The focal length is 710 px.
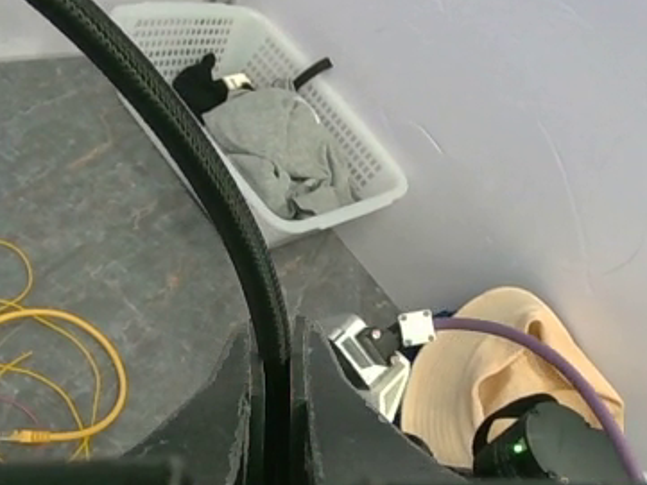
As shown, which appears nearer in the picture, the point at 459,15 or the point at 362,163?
the point at 459,15

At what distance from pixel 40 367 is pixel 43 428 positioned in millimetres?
56

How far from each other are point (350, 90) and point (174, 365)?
443mm

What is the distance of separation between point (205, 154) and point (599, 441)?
358 millimetres

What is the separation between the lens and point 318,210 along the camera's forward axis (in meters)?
0.83

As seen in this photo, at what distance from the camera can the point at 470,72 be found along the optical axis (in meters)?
0.81

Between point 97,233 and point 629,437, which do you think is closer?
point 97,233

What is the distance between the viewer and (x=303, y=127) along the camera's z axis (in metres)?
0.87

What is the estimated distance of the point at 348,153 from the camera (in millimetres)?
908

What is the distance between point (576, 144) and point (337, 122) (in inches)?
11.83

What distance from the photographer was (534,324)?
0.71m

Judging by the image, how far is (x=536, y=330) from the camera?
27.90 inches

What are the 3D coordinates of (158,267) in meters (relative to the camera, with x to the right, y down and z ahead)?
(-0.171, 0.026, 0.721)

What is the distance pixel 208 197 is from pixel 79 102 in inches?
30.43

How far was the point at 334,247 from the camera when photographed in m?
0.90

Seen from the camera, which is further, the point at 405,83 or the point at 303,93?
the point at 303,93

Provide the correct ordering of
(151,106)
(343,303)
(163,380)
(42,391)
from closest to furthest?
1. (151,106)
2. (42,391)
3. (163,380)
4. (343,303)

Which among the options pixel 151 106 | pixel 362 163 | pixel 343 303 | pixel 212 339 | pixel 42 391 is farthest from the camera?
pixel 362 163

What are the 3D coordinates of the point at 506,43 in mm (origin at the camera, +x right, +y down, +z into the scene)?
(198, -217, 777)

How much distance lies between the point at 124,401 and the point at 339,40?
0.54 meters

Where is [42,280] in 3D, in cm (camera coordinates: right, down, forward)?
(-26.0, 3.5, 63.4)

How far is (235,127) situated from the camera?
2.727 ft

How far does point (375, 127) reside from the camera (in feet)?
2.97
